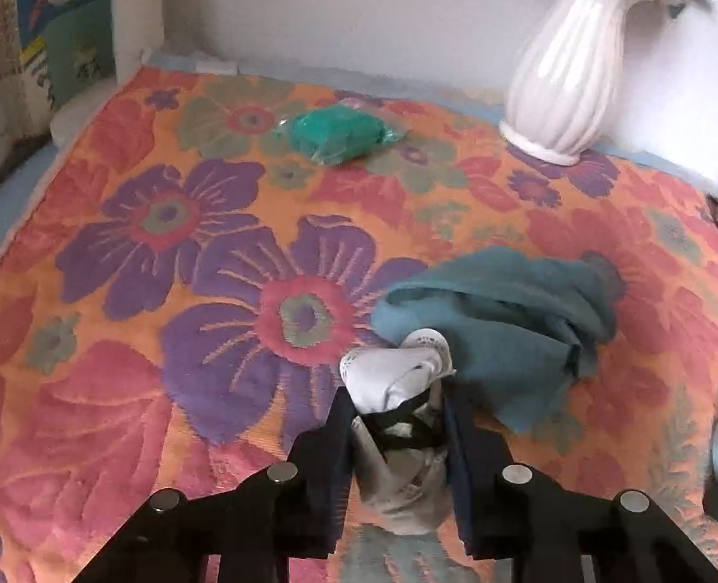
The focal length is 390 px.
depth difference (pixel 415,164 farther than the crumpled teal cloth @ 517,313): 3.5 inches.
spatial distance pixel 517,95 to pixel 642,168: 6.8 inches.
